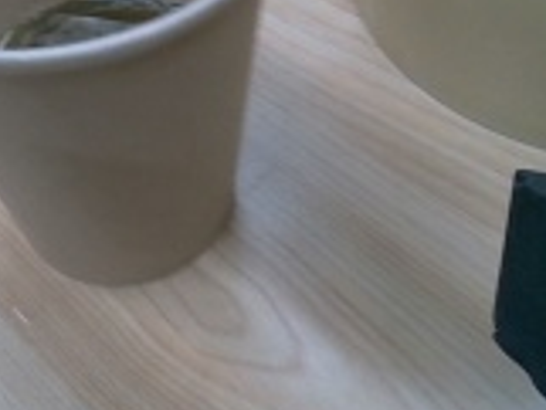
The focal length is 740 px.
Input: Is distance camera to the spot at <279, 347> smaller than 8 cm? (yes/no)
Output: No
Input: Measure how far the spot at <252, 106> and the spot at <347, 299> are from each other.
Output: 6.0 cm or so.
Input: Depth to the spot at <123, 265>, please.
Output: 15.8 cm from the camera.
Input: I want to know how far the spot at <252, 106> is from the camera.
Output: Looks like 19.8 cm.
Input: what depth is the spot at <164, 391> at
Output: Somewhere near 15.4 cm.
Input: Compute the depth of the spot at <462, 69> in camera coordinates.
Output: It's roughly 18.8 cm from the lens.
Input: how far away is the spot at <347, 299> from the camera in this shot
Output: I'd say 16.8 cm.
